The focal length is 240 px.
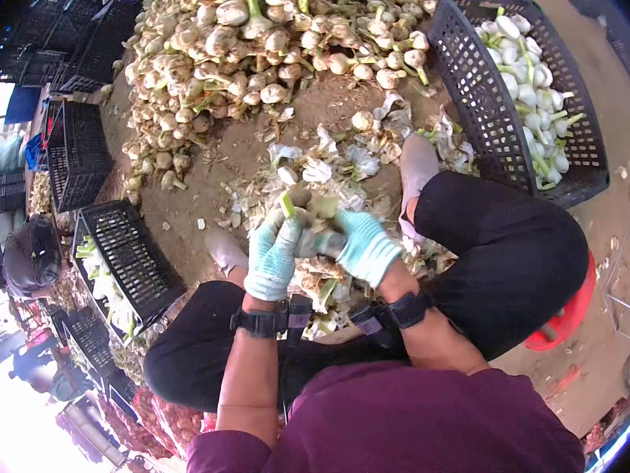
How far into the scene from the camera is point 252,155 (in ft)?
1.904

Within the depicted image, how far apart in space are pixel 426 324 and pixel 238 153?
1.872 ft

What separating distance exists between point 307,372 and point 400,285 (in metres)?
0.314

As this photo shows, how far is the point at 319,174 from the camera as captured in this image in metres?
0.513

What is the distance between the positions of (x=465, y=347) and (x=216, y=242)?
603 millimetres

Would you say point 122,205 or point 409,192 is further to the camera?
point 122,205

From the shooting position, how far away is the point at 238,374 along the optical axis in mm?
260

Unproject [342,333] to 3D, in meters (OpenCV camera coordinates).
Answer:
(0.053, 0.188, 0.444)

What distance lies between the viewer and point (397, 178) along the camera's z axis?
21.04 inches

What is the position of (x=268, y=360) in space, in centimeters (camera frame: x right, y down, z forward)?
(-5.9, 15.8, 27.9)

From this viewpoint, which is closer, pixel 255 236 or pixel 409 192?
pixel 255 236

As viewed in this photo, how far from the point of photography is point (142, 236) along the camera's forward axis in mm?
710

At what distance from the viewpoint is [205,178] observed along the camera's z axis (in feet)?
2.057

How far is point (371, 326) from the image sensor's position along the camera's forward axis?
275mm

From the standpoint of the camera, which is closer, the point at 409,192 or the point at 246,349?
the point at 246,349

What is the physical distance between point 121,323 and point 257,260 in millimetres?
694

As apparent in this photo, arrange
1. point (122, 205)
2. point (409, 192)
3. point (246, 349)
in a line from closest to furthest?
1. point (246, 349)
2. point (409, 192)
3. point (122, 205)

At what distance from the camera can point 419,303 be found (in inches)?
9.74

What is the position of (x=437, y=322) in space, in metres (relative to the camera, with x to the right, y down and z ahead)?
(0.143, 0.098, 0.243)

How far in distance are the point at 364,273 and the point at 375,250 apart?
0.028 meters

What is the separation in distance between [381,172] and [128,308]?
2.648 feet

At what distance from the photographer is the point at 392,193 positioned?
1.783ft

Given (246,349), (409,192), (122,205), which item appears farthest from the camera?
(122,205)
